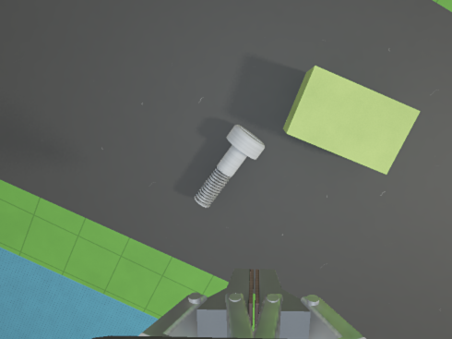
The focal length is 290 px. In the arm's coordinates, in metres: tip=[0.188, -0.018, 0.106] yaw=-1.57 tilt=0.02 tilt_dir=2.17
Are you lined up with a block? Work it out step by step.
Block: at (350, 119)
Spot straight below the gripper: (259, 194)
Offset right in the image ≈ 0.063 m
Offset up in the image ≈ 0.070 m
Image right, in the arm's axes = (cos(yaw), sin(yaw)) = (cos(-1.57), sin(-1.57)) = (0.001, -1.000)
Image up, in the arm's axes = (-sin(yaw), cos(yaw)) = (1.000, 0.001)
Move = offset right × image right + offset up × image up = 0.063 × (0.001, -1.000) + 0.070 × (1.000, 0.001) = (0.070, -0.063) m
Goal = tip + move = (0.188, -0.018) + (0.070, -0.063) = (0.258, -0.081) m
Distance to move = √(0.070² + (-0.063)²) = 0.094 m
Lined up (within 0.02 m)? 0.094 ≥ 0.02, so no
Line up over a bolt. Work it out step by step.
Bolt: at (230, 163)
Spot straight below the gripper: (259, 194)
Offset right in the image ≈ -0.024 m
Offset up in the image ≈ 0.032 m
Image right, in the arm's axes = (cos(yaw), sin(yaw)) = (cos(-1.57), sin(-1.57)) = (0.001, -1.000)
Image up, in the arm's axes = (-sin(yaw), cos(yaw)) = (1.000, 0.001)
Move = offset right × image right + offset up × image up = -0.024 × (0.001, -1.000) + 0.032 × (1.000, 0.001) = (0.032, 0.024) m
Goal = tip + move = (0.188, -0.018) + (0.032, 0.024) = (0.220, 0.006) m
Distance to move = √(0.032² + 0.024²) = 0.040 m
Lined up before the move (within 0.02 m)? 0.040 ≥ 0.02, so no
